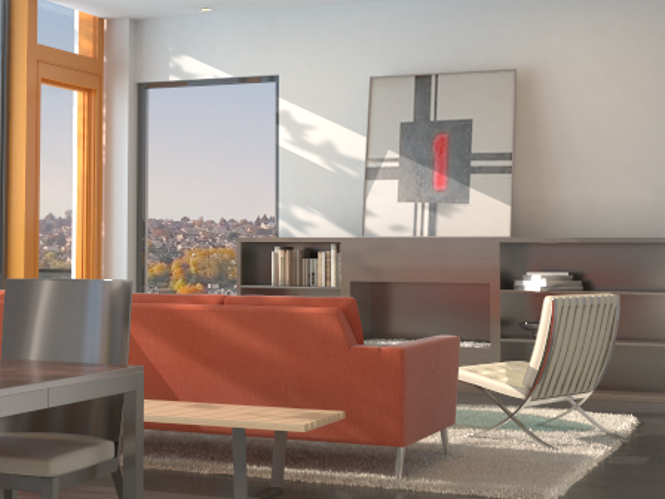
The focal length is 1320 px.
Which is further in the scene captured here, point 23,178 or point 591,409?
point 23,178

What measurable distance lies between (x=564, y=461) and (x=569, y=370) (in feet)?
2.68

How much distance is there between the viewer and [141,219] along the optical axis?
11825mm

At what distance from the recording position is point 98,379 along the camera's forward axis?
3.75 metres

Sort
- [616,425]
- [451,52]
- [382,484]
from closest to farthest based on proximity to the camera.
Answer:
[382,484] → [616,425] → [451,52]

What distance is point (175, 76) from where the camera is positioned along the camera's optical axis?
459 inches

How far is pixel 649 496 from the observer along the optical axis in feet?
19.5

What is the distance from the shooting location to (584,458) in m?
6.76

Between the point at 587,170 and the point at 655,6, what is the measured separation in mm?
1350

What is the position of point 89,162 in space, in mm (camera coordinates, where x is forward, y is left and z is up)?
(11602, 2166, 773)

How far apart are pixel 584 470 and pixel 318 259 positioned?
4.35 metres

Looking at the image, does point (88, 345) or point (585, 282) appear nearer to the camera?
point (88, 345)

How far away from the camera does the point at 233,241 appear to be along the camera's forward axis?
37.9ft

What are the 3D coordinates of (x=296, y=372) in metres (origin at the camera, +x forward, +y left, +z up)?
(6.10, 0.17, -0.56)

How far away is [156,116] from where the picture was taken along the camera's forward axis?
11.8 m

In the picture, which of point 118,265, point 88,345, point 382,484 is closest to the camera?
point 88,345

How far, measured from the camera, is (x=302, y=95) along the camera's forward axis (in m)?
11.2

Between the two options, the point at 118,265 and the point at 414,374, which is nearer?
the point at 414,374

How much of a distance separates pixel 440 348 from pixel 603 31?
4753 mm

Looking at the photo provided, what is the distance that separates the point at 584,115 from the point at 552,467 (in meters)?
4.54

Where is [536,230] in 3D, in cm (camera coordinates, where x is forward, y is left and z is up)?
(1057, -160, 15)

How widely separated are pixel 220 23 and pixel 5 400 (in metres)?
8.55

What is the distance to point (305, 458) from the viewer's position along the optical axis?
6587 mm
